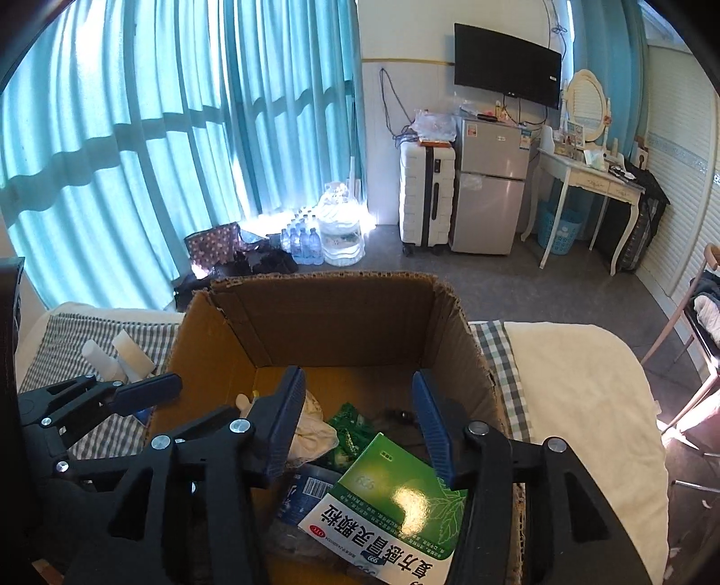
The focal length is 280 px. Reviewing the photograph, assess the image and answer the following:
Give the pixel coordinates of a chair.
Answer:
(682, 309)

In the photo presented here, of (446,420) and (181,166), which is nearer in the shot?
(446,420)

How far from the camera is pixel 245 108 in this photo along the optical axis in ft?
4.672

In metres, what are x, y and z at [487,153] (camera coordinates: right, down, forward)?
(0.646, -0.754, 1.160)

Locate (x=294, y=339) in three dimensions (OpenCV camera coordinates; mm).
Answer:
(-68, 39, 286)

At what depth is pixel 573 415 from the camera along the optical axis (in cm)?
24.8

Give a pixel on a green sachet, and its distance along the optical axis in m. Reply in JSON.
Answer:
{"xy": [351, 423], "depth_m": 0.261}

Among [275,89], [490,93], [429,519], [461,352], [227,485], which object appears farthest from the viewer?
[275,89]

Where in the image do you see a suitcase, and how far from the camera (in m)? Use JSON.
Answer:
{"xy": [427, 198], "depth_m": 1.355}

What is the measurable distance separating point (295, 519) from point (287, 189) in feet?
6.671

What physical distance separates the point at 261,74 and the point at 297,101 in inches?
13.49

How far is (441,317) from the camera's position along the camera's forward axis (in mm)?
234

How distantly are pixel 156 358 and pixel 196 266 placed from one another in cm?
131.8

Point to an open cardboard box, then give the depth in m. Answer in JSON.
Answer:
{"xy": [324, 315], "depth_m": 0.256}

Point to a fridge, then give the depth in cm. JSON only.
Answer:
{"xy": [490, 189], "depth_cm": 128.1}

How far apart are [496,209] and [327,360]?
1.432 metres

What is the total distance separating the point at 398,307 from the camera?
0.805ft

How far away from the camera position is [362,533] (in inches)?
4.18

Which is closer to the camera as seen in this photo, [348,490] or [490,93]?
[348,490]

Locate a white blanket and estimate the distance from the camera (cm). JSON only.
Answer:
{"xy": [576, 387], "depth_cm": 27.5}

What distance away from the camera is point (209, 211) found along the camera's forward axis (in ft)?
5.052

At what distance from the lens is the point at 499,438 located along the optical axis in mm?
67

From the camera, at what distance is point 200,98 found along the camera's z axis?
3.724 ft
